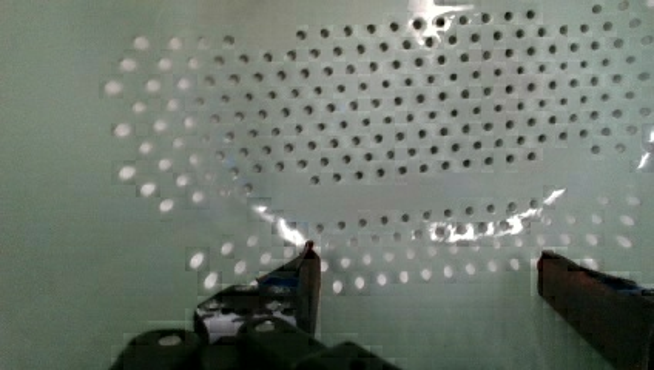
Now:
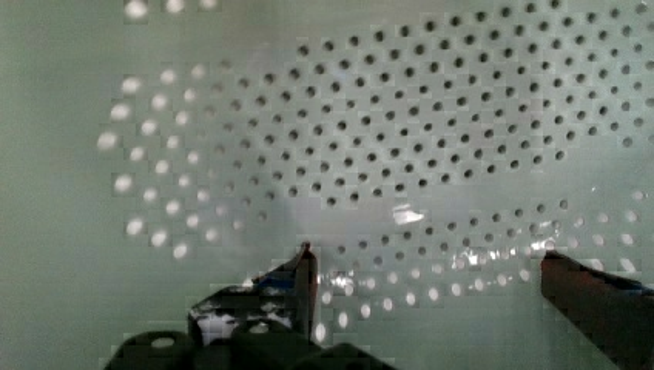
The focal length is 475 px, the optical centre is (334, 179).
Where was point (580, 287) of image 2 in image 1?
on the gripper
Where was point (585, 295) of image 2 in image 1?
on the gripper
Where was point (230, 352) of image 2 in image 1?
on the gripper
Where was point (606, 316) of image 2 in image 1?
on the gripper
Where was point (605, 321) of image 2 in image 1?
on the gripper
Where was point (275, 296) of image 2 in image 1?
on the gripper
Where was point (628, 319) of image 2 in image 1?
on the gripper
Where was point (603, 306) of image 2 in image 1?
on the gripper
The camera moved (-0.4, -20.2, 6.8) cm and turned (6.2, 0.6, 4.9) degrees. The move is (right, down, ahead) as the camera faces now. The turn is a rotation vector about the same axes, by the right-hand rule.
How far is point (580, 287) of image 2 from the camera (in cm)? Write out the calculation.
Match in image 1: it moves with the camera, so can't triangulate
Depth ~ 14.7 cm
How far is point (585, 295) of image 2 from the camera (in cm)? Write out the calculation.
Match in image 1: it moves with the camera, so can't triangulate
Depth ~ 14.4 cm
